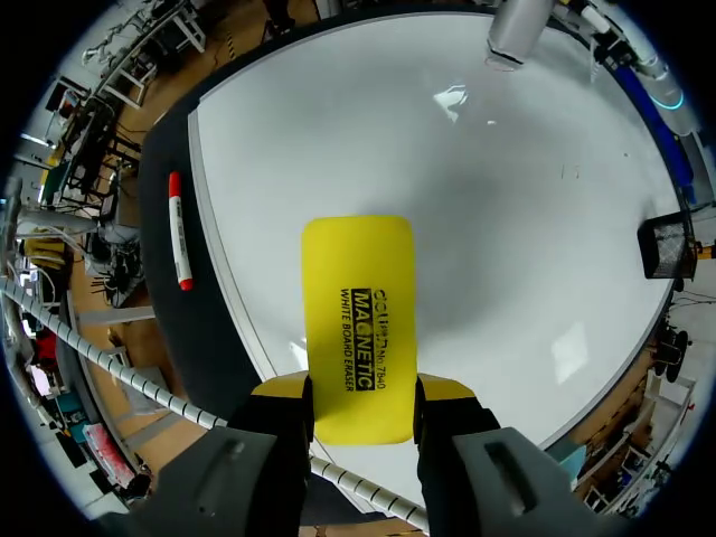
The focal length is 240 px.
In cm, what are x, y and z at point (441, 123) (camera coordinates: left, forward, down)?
(-6.9, 17.1, -13.4)

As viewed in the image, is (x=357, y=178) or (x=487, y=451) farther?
(x=357, y=178)

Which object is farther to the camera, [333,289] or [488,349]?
[488,349]

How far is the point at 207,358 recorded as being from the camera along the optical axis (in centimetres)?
19.0

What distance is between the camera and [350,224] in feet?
0.309

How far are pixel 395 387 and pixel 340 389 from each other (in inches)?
0.89

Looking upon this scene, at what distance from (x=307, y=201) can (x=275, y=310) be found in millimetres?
91

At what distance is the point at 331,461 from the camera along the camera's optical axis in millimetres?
171

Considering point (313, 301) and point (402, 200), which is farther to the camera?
point (402, 200)

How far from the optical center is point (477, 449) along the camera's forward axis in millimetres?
46

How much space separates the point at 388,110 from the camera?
0.176 m

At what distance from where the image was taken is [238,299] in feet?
0.599

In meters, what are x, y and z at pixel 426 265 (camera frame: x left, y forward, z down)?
(-0.046, 0.170, -0.006)

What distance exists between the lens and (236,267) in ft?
0.602

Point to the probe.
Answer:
(520,28)

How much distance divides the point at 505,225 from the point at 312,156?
171 mm

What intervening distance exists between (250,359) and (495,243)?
23.0cm

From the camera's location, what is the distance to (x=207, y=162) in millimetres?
192

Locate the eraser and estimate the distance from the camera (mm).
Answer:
(358,319), 91 mm
